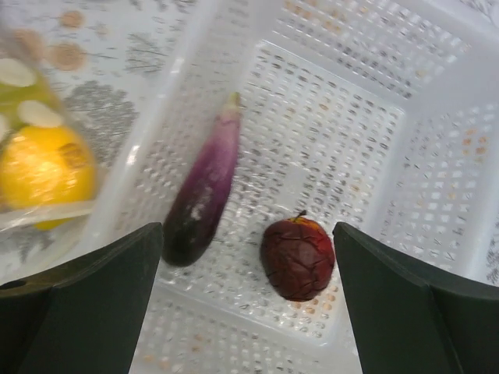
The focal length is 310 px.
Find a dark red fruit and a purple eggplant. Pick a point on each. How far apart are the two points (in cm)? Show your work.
Dark red fruit: at (297, 252), depth ≈ 25.0 cm
Purple eggplant: at (191, 222), depth ≈ 25.4 cm
Offset across the image ≈ 9.0 cm
Depth offset = 25.4 - 25.0 = 0.4 cm
Straight-line distance = √(offset across the image² + depth offset²) = √(9.0² + 0.4²) = 9.0 cm
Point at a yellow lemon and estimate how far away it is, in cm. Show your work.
Location: (47, 163)
Edges: (41, 127), (51, 204)
Size in pixels = √((51 - 41)² + (204 - 127)²) = 78 px
Real size ≈ 5.9 cm
Depth = focal length · real size / size in pixels = 310 · 5.9 / 78 = 23.4 cm
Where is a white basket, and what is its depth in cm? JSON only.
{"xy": [371, 95], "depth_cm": 32.6}
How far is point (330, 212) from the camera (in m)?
0.318
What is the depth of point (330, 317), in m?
0.306
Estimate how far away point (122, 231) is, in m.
0.217
